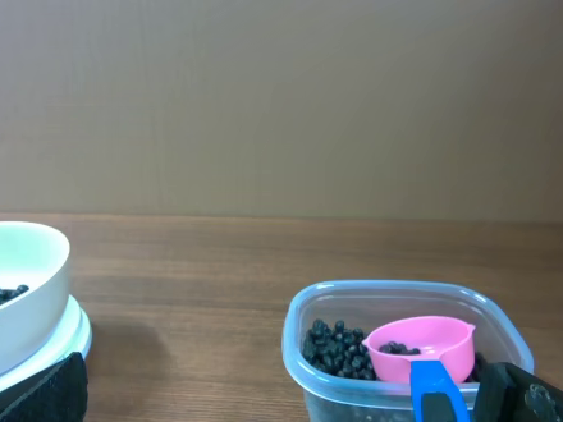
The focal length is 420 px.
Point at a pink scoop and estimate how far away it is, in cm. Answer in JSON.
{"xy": [436, 334], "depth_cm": 32.2}
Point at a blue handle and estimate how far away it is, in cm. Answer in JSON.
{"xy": [439, 404], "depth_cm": 20.5}
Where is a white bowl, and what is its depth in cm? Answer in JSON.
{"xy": [7, 255], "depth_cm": 37.3}
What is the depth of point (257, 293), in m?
0.453
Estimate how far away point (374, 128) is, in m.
0.575
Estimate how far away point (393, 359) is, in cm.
27.4
